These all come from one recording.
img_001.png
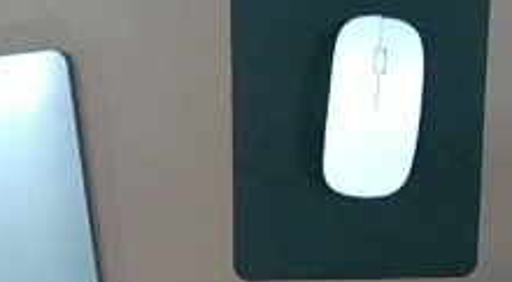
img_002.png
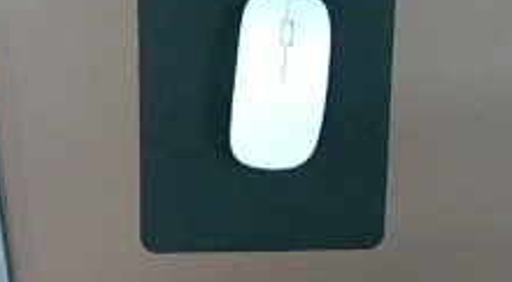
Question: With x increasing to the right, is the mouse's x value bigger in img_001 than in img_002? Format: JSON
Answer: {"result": "yes"}

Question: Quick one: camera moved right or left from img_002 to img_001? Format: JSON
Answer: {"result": "left"}

